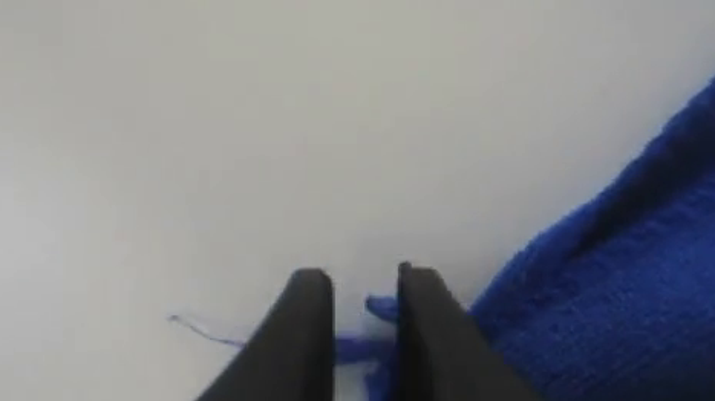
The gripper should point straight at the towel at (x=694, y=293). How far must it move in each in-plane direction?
The end effector points straight at the towel at (x=694, y=293) after shifting 4.8 cm to the right and 1.0 cm up.
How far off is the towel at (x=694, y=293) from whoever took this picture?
The z-distance from the camera to the towel at (x=694, y=293) is 11.0 cm.
